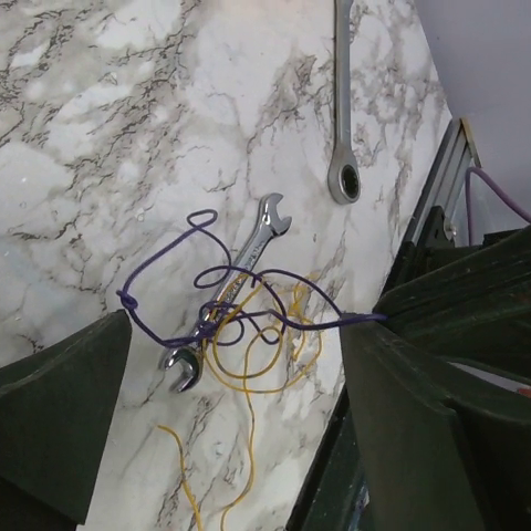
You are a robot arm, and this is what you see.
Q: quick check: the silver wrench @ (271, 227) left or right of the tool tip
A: Right
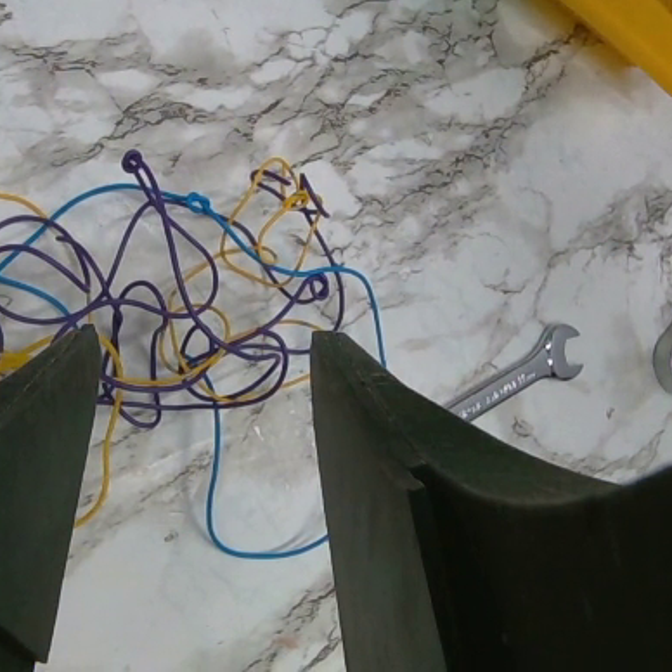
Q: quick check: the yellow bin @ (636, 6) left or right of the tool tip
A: Right
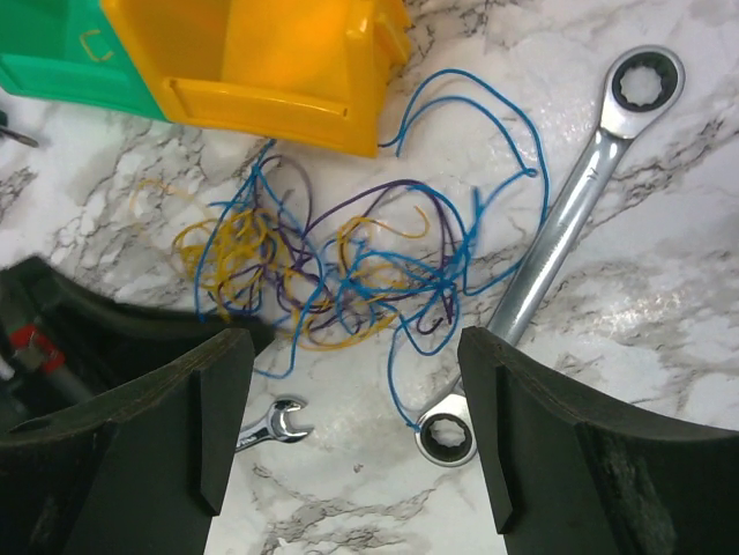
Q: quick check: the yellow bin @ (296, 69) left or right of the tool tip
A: Left
